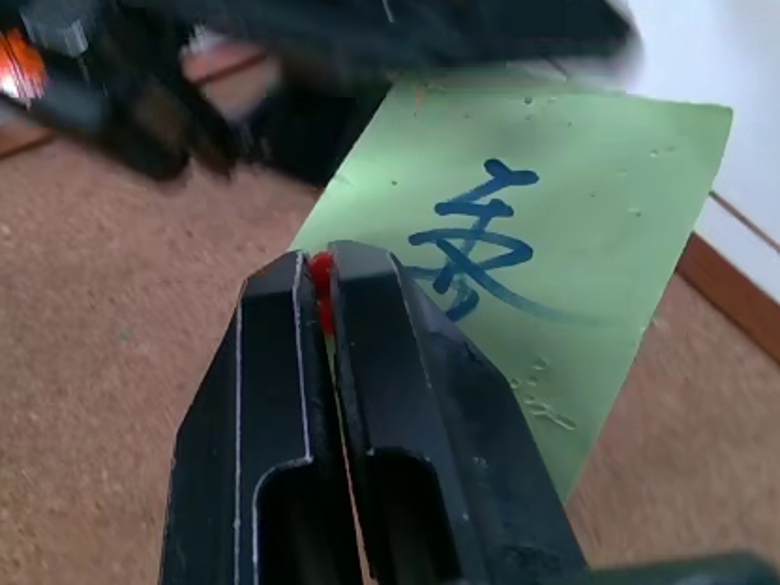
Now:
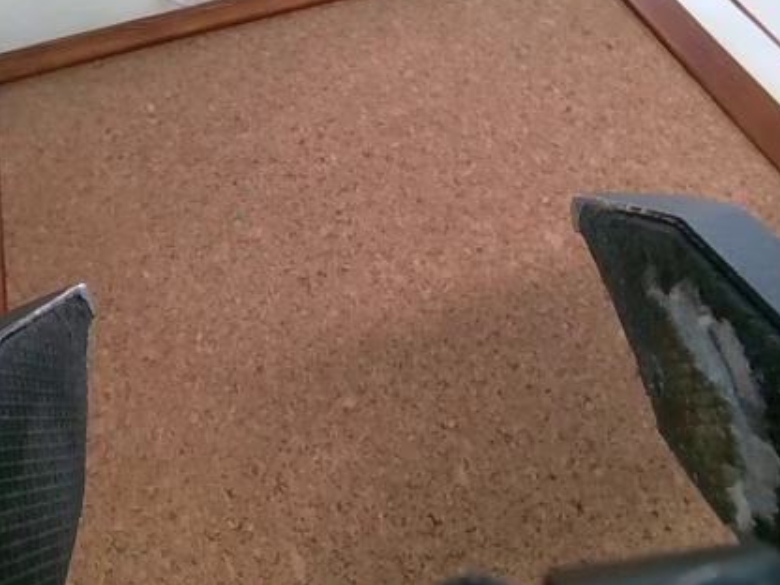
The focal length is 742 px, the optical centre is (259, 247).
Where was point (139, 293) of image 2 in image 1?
[31, 439]
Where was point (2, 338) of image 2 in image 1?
on the gripper
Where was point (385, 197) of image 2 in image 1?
hidden
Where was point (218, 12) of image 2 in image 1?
hidden
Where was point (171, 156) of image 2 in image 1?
[37, 280]
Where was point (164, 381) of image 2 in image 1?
[75, 533]
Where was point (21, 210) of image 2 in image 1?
out of view
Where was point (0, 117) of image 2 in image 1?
out of view
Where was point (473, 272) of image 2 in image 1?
hidden
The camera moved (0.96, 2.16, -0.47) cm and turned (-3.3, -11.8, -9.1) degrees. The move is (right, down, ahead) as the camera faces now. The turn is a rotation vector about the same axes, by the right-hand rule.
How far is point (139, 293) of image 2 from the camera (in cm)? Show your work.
Same point in image 1: (31, 439)
Lens distortion: small
With the camera's turn undone = (31, 439) rotated by (3.3, 11.8, 9.1) degrees = (169, 362)
Disparity in y = 362 - 293 = 69 px
Pixels from centre = 362 - 247 = 115 px
Depth = (focal length · move down - pixels from centre · move ahead) / disparity = (742 · 2.16 - 115 · (-0.47)) / 69 = (1602.72 - (-54.05)) / 69 = 1656.77 / 69 = 24.0 cm
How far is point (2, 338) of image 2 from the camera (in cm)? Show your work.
Same point in image 1: it moves with the camera, so can't triangulate
Depth ≈ 7.8 cm
